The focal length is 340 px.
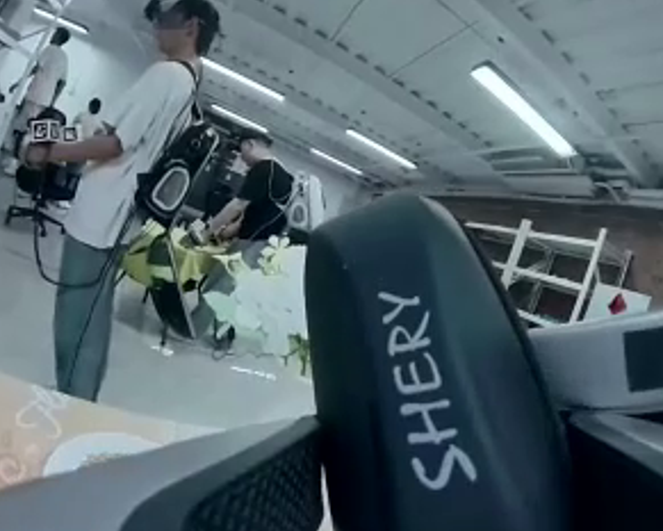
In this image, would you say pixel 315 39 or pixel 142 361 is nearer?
pixel 142 361

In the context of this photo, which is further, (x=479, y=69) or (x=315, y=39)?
(x=315, y=39)

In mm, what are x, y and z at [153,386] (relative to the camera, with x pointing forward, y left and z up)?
(1893, 1004, -654)

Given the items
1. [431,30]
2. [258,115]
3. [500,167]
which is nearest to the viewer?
[431,30]

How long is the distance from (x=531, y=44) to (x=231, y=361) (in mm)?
2999

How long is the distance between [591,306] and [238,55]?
18.011ft

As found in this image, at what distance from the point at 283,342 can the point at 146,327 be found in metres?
2.619

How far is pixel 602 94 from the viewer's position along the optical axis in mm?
1906

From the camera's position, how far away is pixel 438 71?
2.916 m

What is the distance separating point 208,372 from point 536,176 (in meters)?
3.808

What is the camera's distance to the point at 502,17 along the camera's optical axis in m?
1.629

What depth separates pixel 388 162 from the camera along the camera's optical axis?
16.802 feet

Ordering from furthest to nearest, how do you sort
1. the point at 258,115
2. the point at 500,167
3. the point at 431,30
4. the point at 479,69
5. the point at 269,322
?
the point at 258,115 → the point at 500,167 → the point at 431,30 → the point at 479,69 → the point at 269,322

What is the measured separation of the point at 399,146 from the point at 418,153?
0.291 metres

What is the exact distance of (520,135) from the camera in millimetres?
3251

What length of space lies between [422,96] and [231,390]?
3463 mm

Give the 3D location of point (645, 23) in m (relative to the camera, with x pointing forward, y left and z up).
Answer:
(1.133, -1.661, 1.419)

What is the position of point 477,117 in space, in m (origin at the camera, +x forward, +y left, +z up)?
(3.387, -1.547, 1.682)

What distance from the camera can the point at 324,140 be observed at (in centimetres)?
540.8

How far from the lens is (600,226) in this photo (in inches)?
115.53

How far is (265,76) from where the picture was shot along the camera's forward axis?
4987 millimetres

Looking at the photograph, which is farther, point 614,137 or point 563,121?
point 563,121

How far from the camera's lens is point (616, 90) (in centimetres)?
176.8
